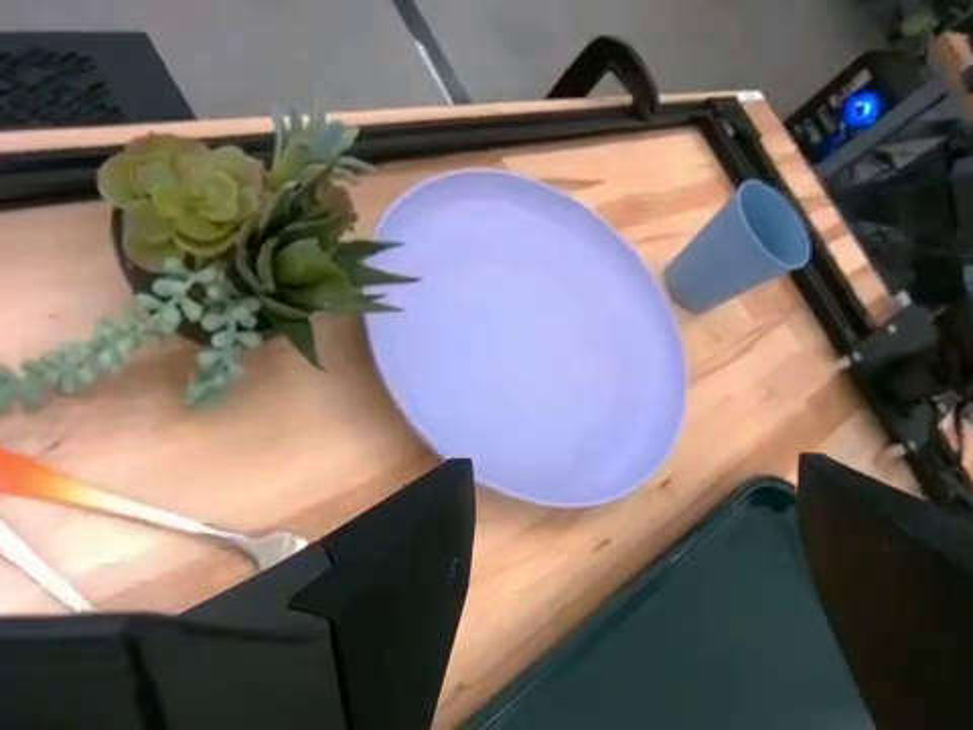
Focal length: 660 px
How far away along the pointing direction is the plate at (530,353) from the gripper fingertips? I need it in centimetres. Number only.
35.3
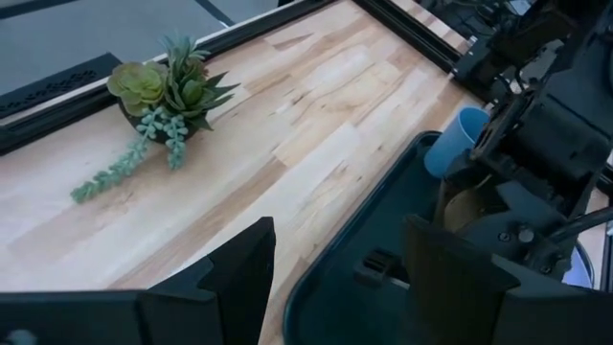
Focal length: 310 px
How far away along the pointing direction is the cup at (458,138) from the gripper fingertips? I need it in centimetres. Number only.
34.3
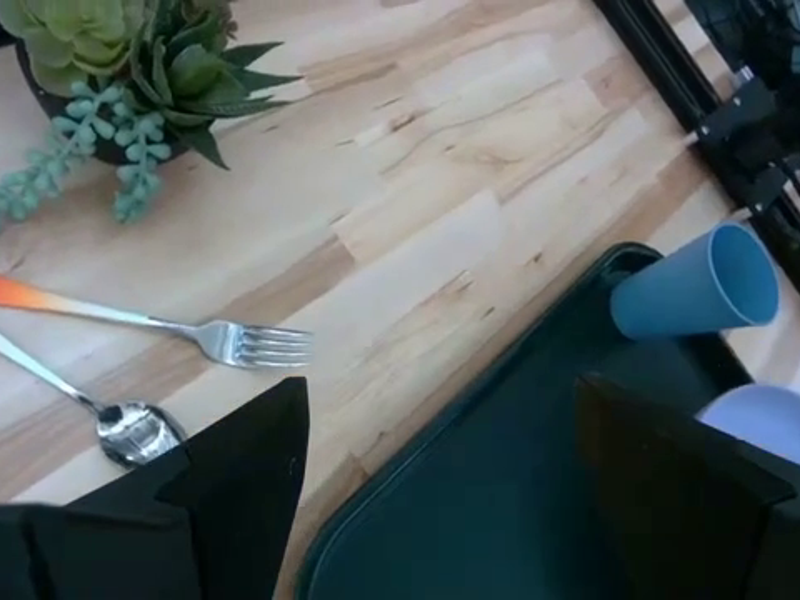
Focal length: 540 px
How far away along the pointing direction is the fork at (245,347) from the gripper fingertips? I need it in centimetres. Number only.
20.3
